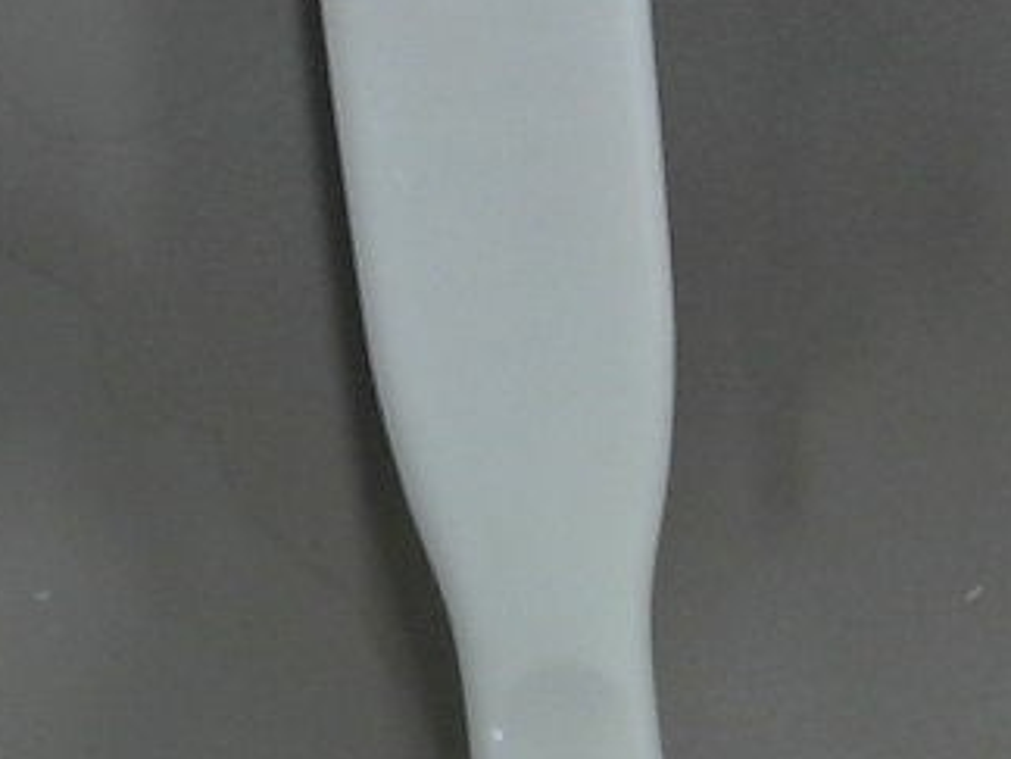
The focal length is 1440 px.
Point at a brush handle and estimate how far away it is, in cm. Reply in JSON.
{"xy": [494, 254], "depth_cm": 17.7}
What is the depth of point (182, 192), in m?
0.23
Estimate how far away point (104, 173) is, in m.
0.23
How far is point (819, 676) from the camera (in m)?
0.23
